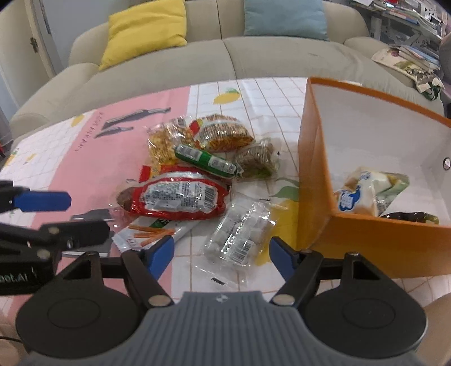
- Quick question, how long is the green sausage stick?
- About 9.0 cm.
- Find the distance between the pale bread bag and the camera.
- About 16.9 cm.
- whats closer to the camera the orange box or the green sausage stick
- The orange box.
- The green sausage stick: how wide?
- About 2.1 cm.
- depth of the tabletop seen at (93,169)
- About 33.6 cm.
